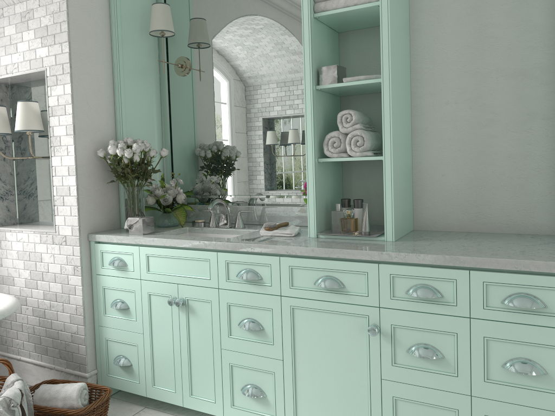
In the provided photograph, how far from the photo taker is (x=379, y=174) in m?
3.00

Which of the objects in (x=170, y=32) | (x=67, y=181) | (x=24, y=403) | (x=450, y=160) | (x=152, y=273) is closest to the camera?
(x=24, y=403)

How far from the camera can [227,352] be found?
2746mm

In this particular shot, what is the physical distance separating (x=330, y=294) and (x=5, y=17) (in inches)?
117

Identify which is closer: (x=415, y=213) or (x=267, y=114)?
(x=415, y=213)

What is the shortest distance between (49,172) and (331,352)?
245 centimetres

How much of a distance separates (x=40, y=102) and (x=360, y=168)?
2.38 metres

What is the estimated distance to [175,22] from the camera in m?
3.68

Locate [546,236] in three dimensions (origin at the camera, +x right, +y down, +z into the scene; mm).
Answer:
(1414, 259, 2528)

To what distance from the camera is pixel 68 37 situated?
3106 millimetres

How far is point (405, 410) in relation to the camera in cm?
228

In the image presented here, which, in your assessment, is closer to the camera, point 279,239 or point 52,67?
point 279,239

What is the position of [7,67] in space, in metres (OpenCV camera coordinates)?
(-1.92, -0.86, 3.42)

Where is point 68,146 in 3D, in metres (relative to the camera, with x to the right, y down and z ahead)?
(-1.38, -0.27, 3.17)

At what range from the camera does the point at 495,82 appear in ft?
8.72

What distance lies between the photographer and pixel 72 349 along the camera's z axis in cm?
327

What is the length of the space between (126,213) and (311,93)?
151cm

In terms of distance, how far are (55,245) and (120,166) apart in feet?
2.39

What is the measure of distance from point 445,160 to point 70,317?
2.65m

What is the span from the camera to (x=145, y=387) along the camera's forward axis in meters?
3.07

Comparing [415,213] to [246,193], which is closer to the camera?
[415,213]

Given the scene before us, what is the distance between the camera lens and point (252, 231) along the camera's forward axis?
125 inches

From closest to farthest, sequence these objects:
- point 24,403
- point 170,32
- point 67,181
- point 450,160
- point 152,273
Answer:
point 24,403
point 450,160
point 152,273
point 67,181
point 170,32
